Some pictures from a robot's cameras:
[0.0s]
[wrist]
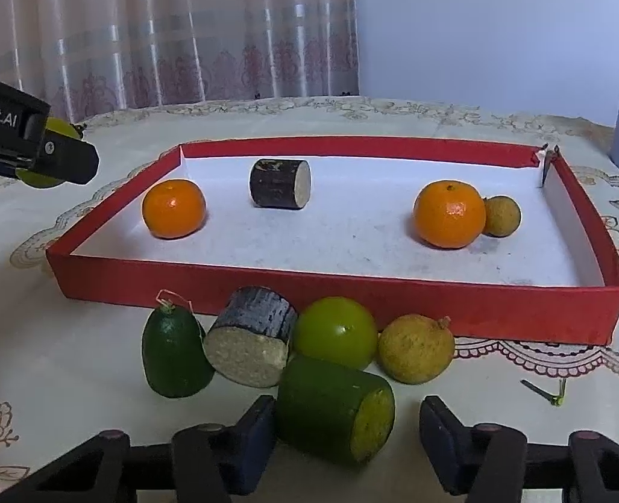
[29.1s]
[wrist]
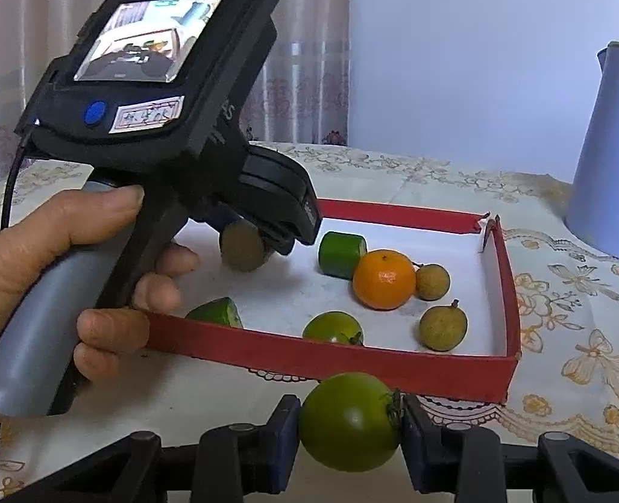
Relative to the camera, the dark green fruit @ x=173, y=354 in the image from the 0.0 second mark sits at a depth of 17.0cm.
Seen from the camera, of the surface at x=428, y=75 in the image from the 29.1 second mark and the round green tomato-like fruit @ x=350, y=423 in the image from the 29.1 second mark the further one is the surface at x=428, y=75 in the image from the 29.1 second mark.
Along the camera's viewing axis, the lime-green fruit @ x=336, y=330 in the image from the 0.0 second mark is 16.7cm out.
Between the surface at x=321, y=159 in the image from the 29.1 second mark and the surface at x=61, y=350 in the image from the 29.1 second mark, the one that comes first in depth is the surface at x=61, y=350 in the image from the 29.1 second mark.
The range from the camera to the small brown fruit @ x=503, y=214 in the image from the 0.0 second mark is 25.4cm.
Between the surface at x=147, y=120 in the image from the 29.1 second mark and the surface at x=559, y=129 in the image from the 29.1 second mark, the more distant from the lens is the surface at x=559, y=129 in the image from the 29.1 second mark.
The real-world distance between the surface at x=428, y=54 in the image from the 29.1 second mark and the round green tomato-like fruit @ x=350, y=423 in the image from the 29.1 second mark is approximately 123.7cm.
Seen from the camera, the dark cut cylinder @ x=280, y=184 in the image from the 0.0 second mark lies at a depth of 30.0cm.
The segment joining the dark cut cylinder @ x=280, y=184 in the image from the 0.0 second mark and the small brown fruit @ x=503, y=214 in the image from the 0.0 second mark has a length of 14.5cm.
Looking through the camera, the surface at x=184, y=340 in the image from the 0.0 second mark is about 17.2cm away.
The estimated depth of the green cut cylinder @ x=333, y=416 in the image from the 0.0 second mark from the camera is 13.5cm.
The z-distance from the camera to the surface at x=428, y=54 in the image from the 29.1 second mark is 115.1cm.
